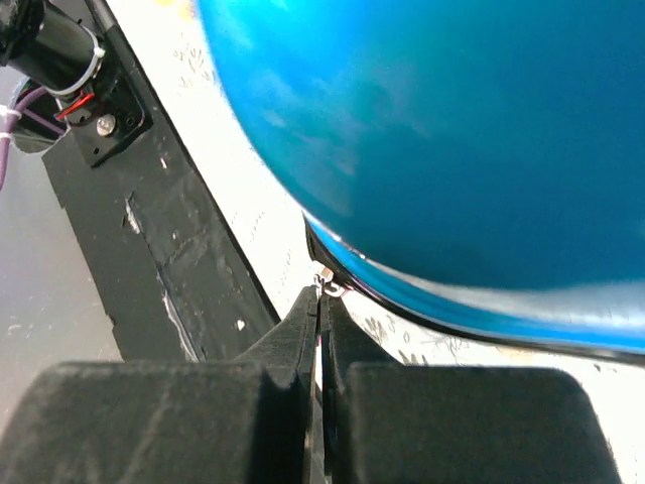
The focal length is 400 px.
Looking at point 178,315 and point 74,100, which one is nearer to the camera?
point 178,315

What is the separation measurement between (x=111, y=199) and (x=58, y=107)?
0.14 meters

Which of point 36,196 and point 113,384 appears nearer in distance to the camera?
point 113,384

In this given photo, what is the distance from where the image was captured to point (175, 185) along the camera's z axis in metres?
0.31

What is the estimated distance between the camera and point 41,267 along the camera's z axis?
339 mm

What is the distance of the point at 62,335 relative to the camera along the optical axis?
31.7cm

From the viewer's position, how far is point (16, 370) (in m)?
0.33

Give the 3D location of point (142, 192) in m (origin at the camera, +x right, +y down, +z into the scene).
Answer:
(-0.146, -0.044, 0.318)

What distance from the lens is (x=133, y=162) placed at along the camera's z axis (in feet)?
1.08

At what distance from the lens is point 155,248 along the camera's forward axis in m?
0.30

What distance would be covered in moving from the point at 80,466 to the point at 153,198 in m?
0.31

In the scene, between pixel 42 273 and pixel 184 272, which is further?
pixel 42 273

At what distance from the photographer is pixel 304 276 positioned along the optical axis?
0.26 meters

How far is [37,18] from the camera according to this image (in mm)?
297

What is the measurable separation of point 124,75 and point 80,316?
208 millimetres

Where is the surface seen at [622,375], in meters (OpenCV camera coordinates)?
(0.149, 0.064, 0.195)

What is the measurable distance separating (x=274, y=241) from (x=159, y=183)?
0.385 ft

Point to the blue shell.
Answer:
(453,131)
